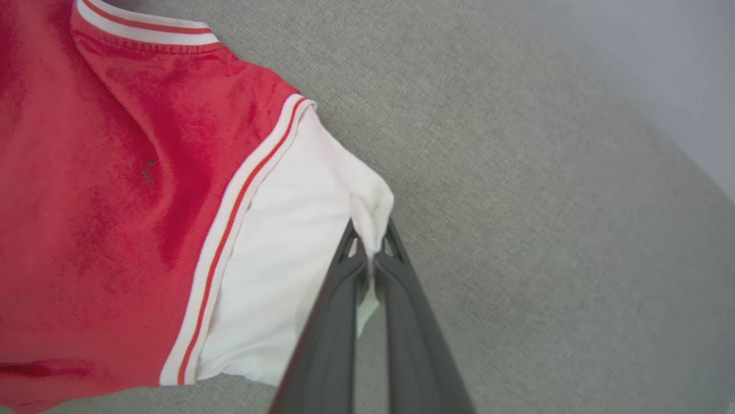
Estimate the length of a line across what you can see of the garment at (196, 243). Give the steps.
Real size ≈ 20.7 cm
Opposite edges: (196, 22), (196, 379)
Size in pixels = 379 - 22 = 357 px
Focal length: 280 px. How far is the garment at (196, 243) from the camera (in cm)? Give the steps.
Distance = focal length × real size / size in pixels = 280 × 20.7 / 357 = 16.2 cm
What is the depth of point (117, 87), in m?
0.15
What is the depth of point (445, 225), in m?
0.18
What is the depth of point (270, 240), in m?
0.15
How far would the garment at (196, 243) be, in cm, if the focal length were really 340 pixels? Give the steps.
Distance = focal length × real size / size in pixels = 340 × 20.7 / 357 = 19.7 cm
